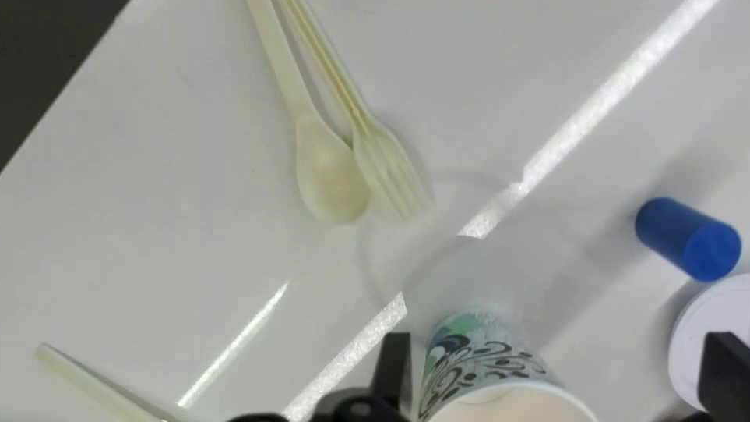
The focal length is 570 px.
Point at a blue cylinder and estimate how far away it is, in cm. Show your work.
Pixel: (687, 238)
Edges: (674, 265), (699, 211)
Span in the image = √((699 - 674)² + (265 - 211)²) = 60 px
Real span ≈ 2.9 cm
Distance from the camera = focal length · real span / span in the image = 570 · 2.9 / 60 = 27.6 cm
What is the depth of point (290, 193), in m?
0.305
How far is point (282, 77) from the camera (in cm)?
28.0
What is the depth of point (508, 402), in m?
0.232
